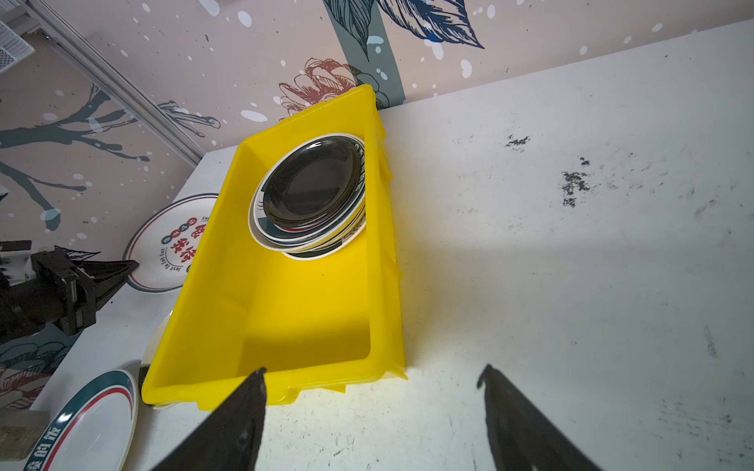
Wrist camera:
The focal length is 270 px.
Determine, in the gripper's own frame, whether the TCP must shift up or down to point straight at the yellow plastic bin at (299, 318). down
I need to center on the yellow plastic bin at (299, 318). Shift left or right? left
